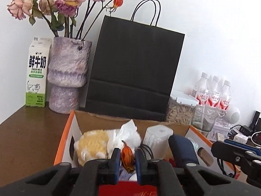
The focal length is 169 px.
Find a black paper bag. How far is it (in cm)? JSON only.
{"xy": [134, 68], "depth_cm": 49.6}
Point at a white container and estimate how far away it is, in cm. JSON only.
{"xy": [158, 138], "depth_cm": 33.8}
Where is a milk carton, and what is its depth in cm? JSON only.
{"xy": [37, 77], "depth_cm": 48.9}
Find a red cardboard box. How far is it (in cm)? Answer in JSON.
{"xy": [62, 147], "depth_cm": 23.8}
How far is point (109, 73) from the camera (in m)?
0.496
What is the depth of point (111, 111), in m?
0.531
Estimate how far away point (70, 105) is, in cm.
52.7
